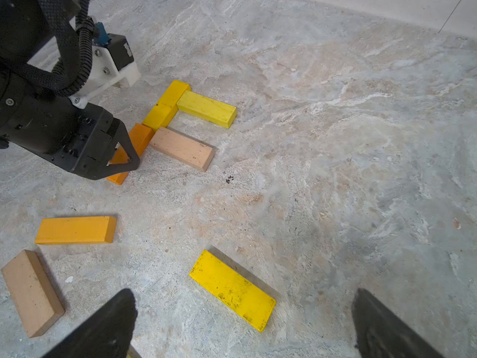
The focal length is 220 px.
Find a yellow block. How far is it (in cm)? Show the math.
Location: (221, 281)
Endpoints: (195, 263), (269, 317)
Size in pixels = √((269 - 195)² + (317 - 263)²) = 92 px
True size ≈ 9.1 cm
Depth = focal length × true size / size in pixels = 220 × 9.1 / 92 = 21.8 cm
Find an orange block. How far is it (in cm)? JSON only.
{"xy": [140, 135], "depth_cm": 32.8}
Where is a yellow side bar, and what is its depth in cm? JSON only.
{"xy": [204, 107], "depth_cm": 33.7}
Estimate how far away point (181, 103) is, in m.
0.34
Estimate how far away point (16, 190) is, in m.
0.33
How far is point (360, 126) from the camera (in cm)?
31.1
